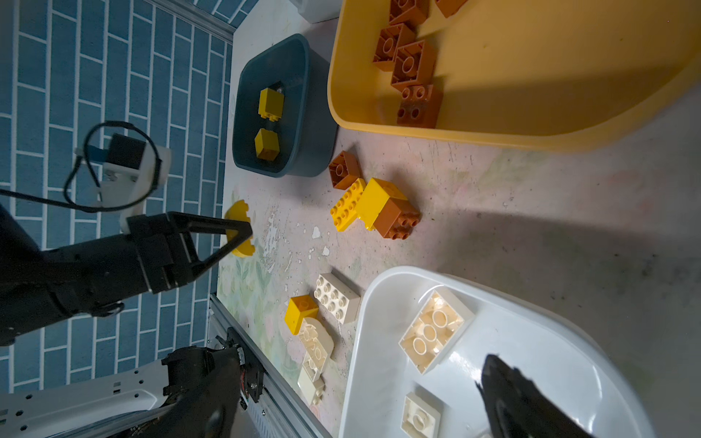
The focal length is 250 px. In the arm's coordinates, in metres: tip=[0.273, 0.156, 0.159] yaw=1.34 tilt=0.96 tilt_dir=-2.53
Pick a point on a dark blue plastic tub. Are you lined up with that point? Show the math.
Dark blue plastic tub: at (290, 69)
Going straight down, the gripper lands at: (488, 312)
Offset right in the picture ≈ -0.261 m
Offset up in the picture ≈ 0.321 m
Picture right, in the arm's axes = (cos(yaw), sin(yaw)) = (cos(1.34), sin(1.34)) = (0.229, 0.973)
Picture up, in the arm's axes = (-sin(yaw), cos(yaw)) = (-0.973, 0.229)
Move = offset right × picture right + offset up × picture up = -0.261 × (0.229, 0.973) + 0.321 × (-0.973, 0.229) = (-0.372, -0.180) m
Target = tip + move = (0.273, 0.156) + (-0.372, -0.180) = (-0.099, -0.024) m
Length of the move = √((-0.372)² + (-0.180)²) = 0.413 m
Lined up (within 0.02 m)? 0.413 ≥ 0.02, so no
